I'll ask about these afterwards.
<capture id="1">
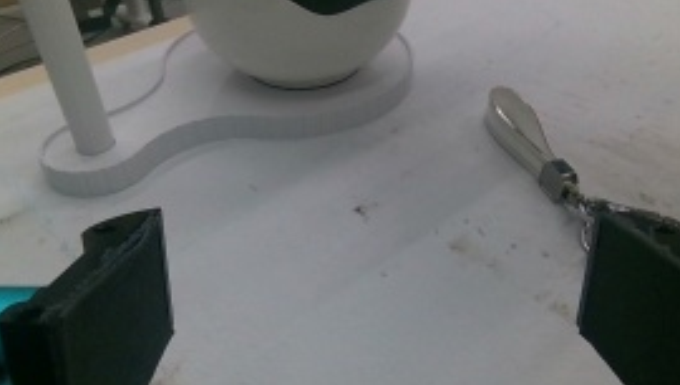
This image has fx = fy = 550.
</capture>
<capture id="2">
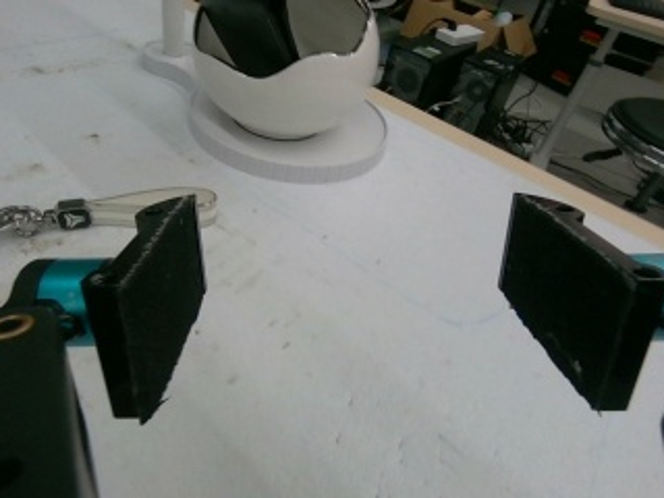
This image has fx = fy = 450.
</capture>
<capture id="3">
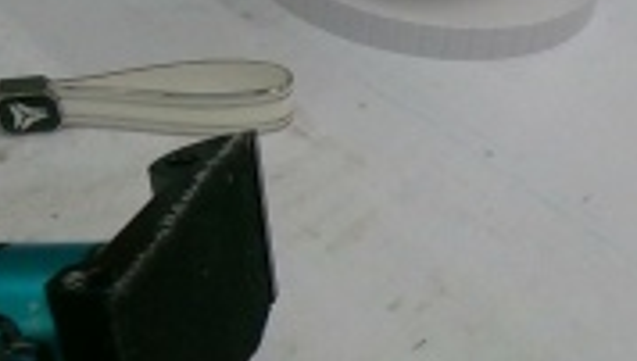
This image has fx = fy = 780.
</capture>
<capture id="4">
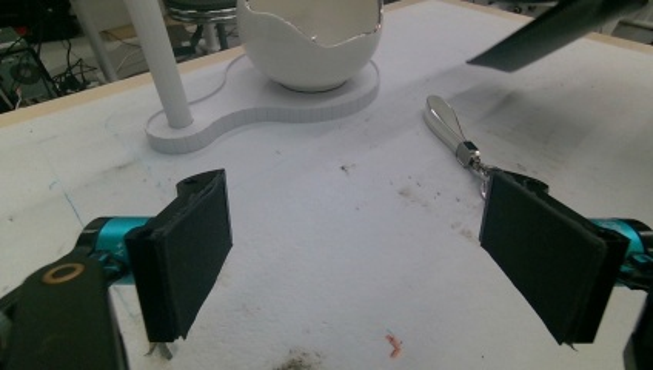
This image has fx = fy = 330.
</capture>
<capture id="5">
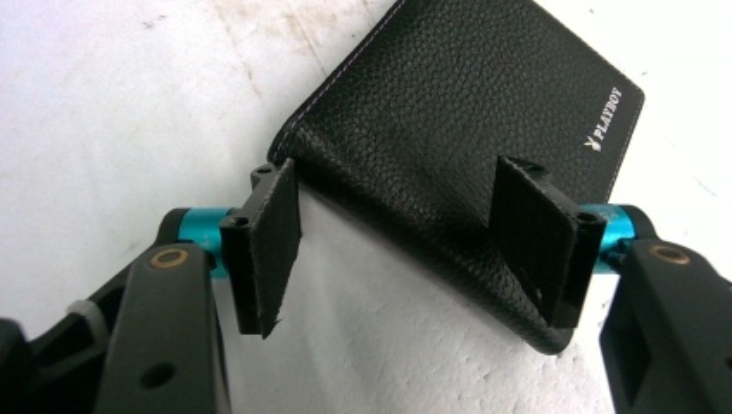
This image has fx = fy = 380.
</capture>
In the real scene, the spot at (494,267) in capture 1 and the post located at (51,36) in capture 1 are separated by 8.9 in, point to point.
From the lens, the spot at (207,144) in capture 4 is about 11.2 in away.
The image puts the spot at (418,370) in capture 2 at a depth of 8.9 in.
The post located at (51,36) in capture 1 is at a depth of 9.8 in.
